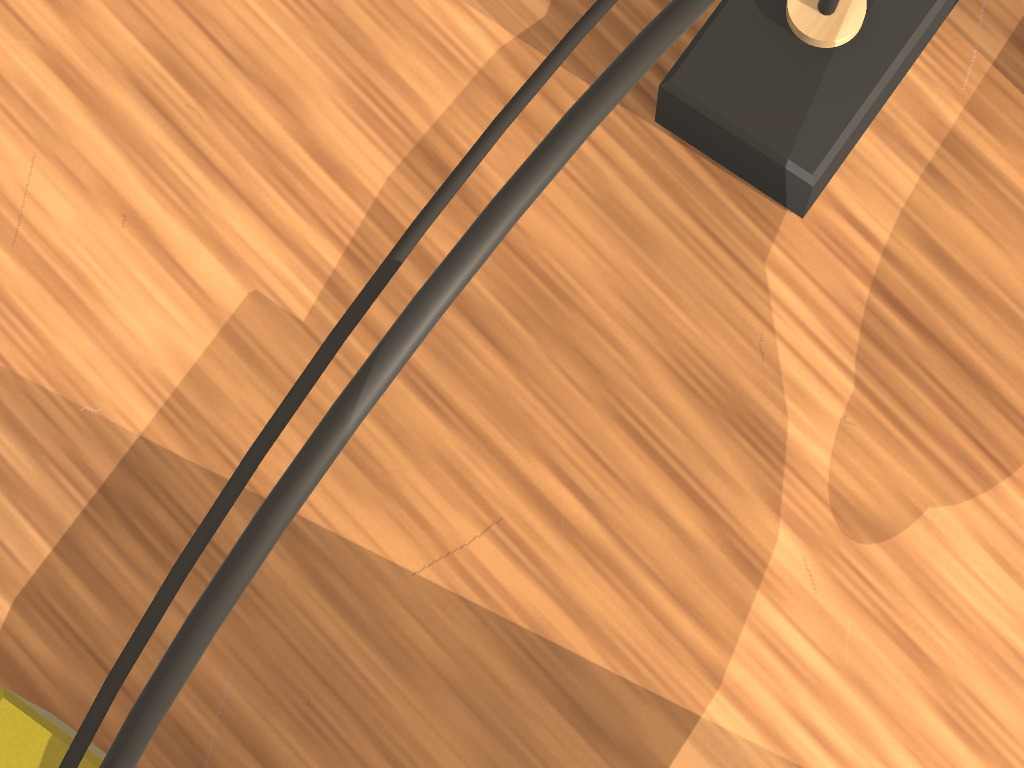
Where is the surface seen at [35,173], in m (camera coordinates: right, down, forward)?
(-0.140, -0.062, 0.710)

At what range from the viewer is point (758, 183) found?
698 mm

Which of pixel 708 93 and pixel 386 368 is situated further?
pixel 708 93

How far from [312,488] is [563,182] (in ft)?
1.12

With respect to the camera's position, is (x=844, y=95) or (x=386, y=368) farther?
(x=844, y=95)

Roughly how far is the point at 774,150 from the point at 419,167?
106 mm

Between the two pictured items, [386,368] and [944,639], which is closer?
[386,368]

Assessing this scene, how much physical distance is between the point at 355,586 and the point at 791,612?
12.2cm

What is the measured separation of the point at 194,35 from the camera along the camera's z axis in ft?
2.36

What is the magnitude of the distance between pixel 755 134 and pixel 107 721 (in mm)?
243

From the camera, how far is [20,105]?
715mm

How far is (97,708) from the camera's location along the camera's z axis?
0.45 metres

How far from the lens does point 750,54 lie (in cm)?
68.0

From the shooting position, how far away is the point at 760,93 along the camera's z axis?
67.7cm

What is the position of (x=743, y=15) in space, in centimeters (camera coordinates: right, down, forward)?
(6.5, -10.4, 68.3)

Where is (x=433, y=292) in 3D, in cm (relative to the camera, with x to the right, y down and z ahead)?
(-1.2, -1.4, 37.5)

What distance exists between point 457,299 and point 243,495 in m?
0.08

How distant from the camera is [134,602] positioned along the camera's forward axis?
2.226 feet

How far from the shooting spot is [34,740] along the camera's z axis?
0.60 meters

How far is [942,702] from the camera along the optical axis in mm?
669

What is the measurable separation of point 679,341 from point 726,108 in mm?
68
